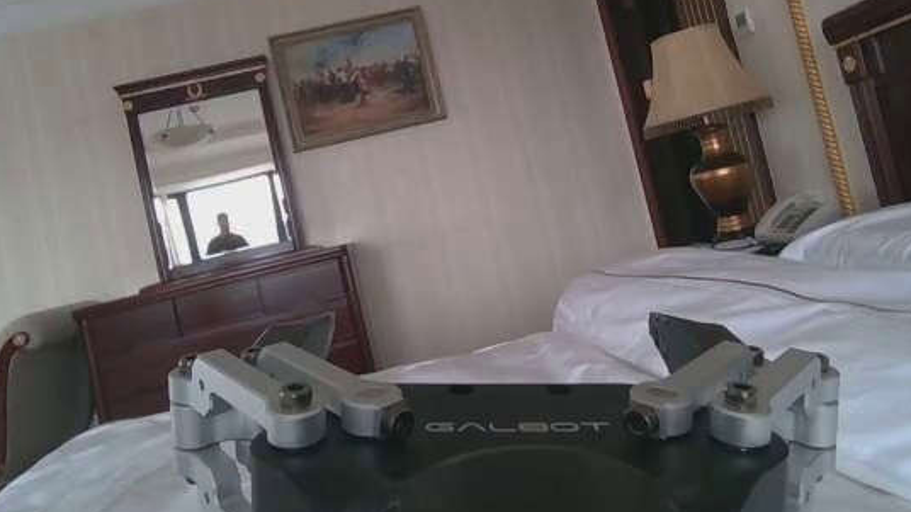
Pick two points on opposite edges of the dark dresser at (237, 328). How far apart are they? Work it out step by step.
True size ≈ 113.0 cm
Opposite edges: (88, 357), (358, 305)
Apparent size = √((358 − 88)² + (357 − 305)²) = 275 px
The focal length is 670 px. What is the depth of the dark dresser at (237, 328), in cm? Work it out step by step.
Distance = focal length × true size ÷ apparent size = 670 × 113.0 ÷ 275 = 275.3 cm
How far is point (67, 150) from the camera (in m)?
3.257
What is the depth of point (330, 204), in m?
3.386
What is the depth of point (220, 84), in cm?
330.0
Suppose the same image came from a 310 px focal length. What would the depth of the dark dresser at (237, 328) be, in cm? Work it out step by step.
Distance = focal length × true size ÷ apparent size = 310 × 113.0 ÷ 275 = 127.4 cm
